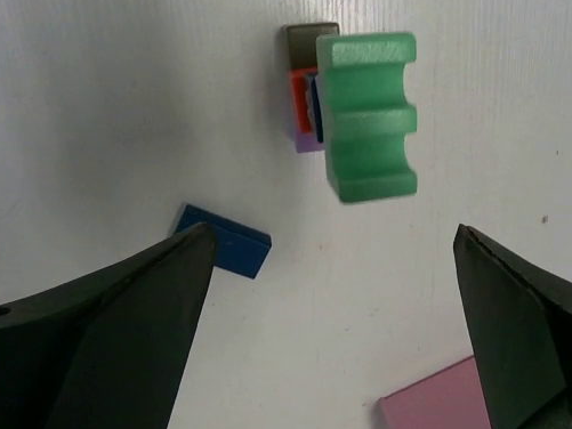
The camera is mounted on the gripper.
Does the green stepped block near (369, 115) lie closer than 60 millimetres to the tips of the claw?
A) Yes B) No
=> A)
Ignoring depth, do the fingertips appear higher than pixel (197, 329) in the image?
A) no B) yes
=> B)
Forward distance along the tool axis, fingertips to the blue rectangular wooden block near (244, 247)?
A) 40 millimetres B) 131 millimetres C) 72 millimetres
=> C)
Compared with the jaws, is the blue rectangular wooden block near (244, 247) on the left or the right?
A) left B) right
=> A)
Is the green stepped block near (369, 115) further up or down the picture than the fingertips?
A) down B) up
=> B)
